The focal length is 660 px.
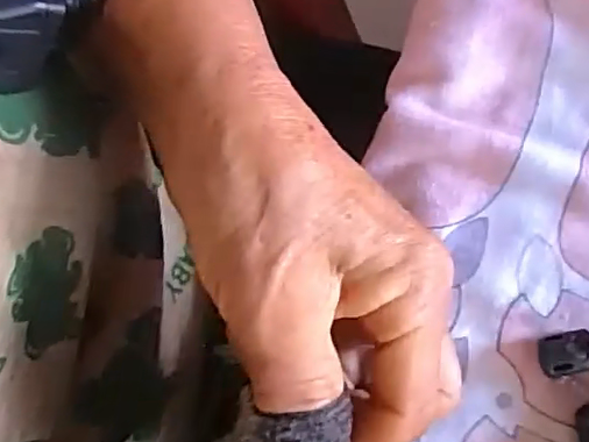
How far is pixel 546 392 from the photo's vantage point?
0.23 meters

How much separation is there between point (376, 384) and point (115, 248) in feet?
0.37

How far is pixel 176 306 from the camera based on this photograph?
0.941 ft

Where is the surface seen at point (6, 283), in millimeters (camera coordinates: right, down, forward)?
(-76, 15, 206)

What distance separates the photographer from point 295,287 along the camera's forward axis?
176 millimetres

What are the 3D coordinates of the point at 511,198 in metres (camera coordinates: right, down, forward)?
(0.081, -0.008, 0.236)

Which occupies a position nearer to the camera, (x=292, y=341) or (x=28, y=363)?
(x=292, y=341)

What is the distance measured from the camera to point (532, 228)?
23.5cm

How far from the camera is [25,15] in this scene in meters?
0.19

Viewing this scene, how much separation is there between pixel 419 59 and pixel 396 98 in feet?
0.06

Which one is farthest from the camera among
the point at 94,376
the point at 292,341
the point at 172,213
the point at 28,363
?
the point at 172,213

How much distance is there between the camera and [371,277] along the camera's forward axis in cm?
18.6

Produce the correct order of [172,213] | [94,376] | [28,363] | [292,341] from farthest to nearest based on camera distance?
1. [172,213]
2. [94,376]
3. [28,363]
4. [292,341]

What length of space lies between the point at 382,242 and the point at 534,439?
0.343 ft

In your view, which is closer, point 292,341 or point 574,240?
point 292,341

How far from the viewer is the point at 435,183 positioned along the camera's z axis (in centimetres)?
24.3

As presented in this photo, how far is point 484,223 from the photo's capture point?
0.24 metres

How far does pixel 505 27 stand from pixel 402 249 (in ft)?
0.35

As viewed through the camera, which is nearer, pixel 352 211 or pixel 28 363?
pixel 352 211

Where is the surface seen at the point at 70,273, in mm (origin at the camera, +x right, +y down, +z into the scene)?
(-66, 15, 227)

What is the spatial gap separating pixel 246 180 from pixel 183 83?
3.8cm

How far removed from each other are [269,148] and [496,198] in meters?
0.10

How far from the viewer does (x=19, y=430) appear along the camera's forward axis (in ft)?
0.75
